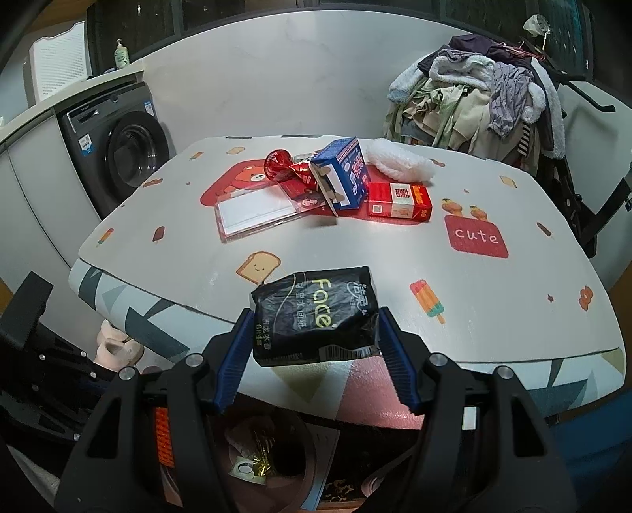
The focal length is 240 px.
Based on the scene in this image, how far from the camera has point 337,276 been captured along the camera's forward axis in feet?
0.419

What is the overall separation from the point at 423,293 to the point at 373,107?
114.9cm

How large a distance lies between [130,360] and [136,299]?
648mm

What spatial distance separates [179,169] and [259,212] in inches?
13.50

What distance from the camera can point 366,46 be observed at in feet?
2.702

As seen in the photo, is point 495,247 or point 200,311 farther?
point 495,247

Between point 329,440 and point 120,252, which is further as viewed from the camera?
point 329,440

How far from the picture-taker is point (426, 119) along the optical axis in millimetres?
711

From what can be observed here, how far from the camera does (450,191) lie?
0.361 metres

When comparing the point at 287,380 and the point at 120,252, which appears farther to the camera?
the point at 120,252

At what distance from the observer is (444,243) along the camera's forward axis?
0.276 m

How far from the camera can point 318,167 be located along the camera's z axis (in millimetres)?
291

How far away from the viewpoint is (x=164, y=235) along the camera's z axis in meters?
0.329

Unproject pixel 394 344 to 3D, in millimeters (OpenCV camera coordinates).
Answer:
(30, 36, 87)

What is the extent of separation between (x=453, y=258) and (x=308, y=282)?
21.3 cm

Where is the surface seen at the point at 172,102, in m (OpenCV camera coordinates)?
(-0.788, -0.824, 0.974)

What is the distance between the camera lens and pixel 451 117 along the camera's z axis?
618 mm

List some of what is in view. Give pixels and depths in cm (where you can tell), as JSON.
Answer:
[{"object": "red wrapper", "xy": [281, 163], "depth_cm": 35.1}, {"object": "white foam net", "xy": [399, 161]}, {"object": "table", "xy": [493, 299], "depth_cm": 21.1}, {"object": "black tissue pack", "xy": [314, 316], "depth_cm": 11.4}, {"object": "washing machine", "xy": [118, 154], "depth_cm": 80.7}, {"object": "red box", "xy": [399, 202], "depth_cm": 30.3}]
